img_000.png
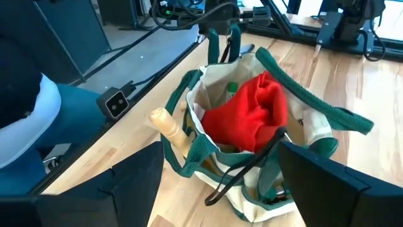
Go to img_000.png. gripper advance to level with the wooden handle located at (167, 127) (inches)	3
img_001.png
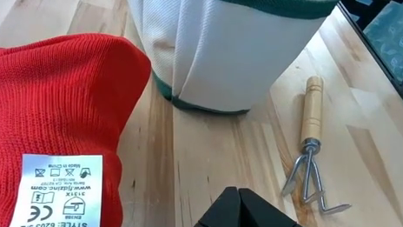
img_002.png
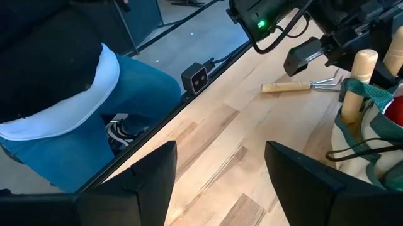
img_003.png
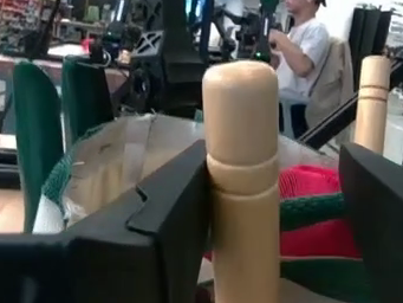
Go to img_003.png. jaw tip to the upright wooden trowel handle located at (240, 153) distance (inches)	1
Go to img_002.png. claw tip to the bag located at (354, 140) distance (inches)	7
